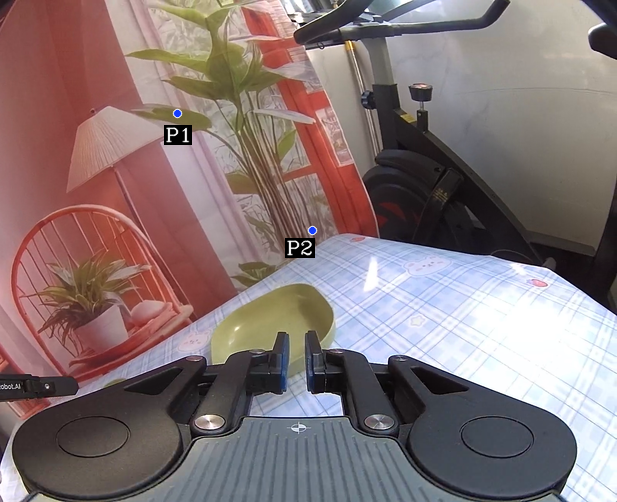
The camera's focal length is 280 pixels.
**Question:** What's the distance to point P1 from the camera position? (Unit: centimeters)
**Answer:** 49.9

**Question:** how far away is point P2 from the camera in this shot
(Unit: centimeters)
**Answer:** 69.5

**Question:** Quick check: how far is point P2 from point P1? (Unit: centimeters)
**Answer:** 41.3

